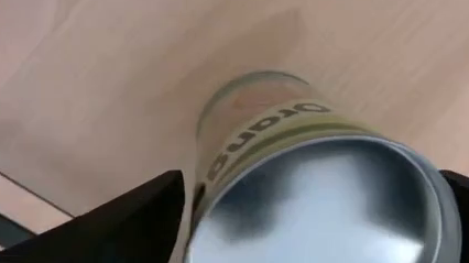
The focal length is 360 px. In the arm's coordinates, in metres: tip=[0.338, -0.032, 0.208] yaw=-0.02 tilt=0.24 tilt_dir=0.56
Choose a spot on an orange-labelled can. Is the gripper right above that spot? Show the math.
Orange-labelled can: at (317, 219)
Going straight down, the gripper lands at: (315, 182)
Offset right in the picture ~ -0.003 m
Offset up in the picture ~ -0.004 m
Picture right, in the arm's axes = (cos(yaw), sin(yaw)) = (cos(-0.02), sin(-0.02)) = (1.000, -0.020)
Picture up, in the arm's axes = (-sin(yaw), cos(yaw)) = (0.020, 1.000)
Move = offset right * picture right + offset up * picture up = -0.003 * (1.000, -0.020) + (-0.004) * (0.020, 1.000) = (-0.003, -0.004) m
Goal = tip + move = (0.338, -0.032) + (-0.003, -0.004) = (0.335, -0.036) m
Distance to move = sqrt((-0.003)**2 + (-0.004)**2) = 0.005 m
Lined up (within 0.02 m)? 0.005 < 0.02, so yes
